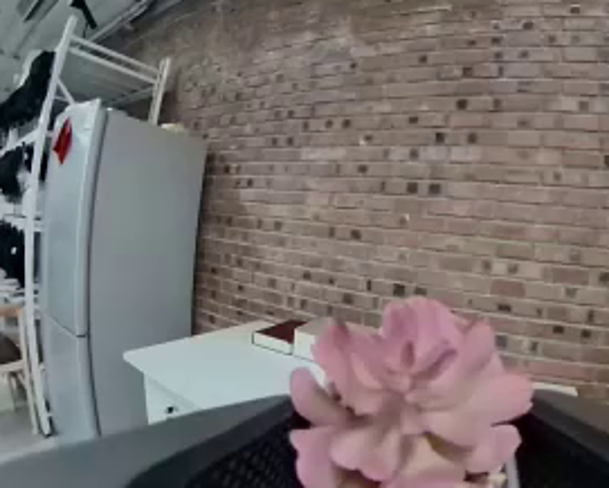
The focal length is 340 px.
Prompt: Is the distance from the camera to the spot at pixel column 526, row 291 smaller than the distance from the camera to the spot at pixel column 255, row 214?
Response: Yep.

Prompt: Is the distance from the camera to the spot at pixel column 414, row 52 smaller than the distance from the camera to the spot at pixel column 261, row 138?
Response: Yep.

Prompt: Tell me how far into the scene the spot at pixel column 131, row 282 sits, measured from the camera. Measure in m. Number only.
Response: 1.41

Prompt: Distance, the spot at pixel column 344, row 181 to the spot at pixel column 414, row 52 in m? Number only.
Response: 0.55

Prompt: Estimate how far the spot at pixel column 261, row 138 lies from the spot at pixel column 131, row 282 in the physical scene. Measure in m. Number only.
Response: 0.81

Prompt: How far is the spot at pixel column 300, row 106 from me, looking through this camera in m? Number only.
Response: 1.40

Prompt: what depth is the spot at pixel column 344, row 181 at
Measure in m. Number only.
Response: 1.26

